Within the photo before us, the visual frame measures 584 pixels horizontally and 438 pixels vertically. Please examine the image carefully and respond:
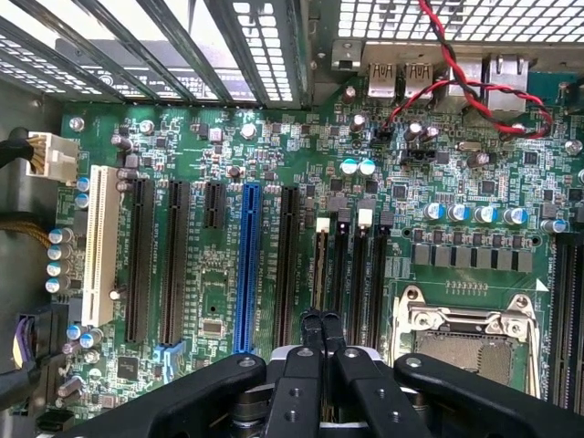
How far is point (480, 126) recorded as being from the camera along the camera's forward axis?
0.610 ft

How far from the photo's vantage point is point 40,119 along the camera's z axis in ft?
0.649

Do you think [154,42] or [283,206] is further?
[283,206]

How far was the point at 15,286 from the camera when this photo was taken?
18.8 centimetres

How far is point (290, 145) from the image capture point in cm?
19.6

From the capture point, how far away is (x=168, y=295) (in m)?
0.191

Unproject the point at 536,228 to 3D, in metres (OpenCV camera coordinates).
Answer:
(0.128, 0.003, 0.186)

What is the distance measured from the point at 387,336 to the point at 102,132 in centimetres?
19.4

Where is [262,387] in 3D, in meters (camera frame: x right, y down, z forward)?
(-0.008, 0.046, 0.099)

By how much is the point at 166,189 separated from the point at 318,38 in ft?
0.366

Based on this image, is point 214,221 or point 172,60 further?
point 214,221

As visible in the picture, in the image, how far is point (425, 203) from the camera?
0.623ft

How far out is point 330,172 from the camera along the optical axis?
0.193 metres

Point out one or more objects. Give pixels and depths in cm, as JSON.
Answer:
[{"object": "motherboard", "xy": [275, 228], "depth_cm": 19.6}]

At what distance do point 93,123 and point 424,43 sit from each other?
17.9 centimetres

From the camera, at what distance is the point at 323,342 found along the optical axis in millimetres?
129

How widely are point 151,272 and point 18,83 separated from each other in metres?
0.116

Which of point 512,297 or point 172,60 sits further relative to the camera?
point 512,297
